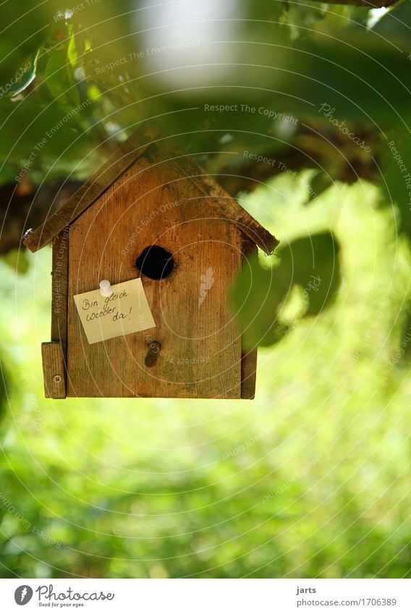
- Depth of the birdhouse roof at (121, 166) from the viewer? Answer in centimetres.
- Its depth is about 71.6 cm.
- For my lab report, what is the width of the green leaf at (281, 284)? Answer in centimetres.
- That'd be about 5.5 cm.
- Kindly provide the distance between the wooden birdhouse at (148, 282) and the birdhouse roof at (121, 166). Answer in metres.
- My estimate is 0.093 m.
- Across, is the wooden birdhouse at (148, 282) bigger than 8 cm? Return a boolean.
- true
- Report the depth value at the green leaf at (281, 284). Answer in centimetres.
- About 67.9 cm.
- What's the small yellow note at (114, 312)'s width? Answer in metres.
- I'd say 0.053 m.
